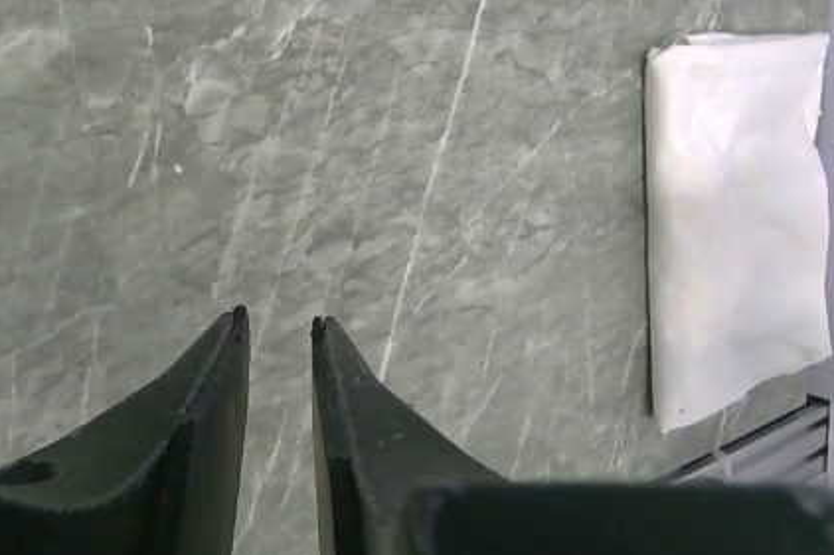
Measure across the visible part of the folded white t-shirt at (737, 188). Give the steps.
Actual size ≈ 25.9 cm
Edges: (736, 36), (739, 399)
Size in pixels = √((739 − 736)² + (399 − 36)²) = 363 px
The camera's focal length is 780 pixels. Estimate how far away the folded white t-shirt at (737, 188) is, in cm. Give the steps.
Depth = focal length × actual size / size in pixels = 780 × 25.9 / 363 = 55.7 cm
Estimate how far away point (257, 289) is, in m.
0.358
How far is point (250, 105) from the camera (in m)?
0.345
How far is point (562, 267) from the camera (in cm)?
47.7
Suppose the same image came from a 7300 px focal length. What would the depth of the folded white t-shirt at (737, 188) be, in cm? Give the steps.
Depth = focal length × actual size / size in pixels = 7300 × 25.9 / 363 = 520.9 cm
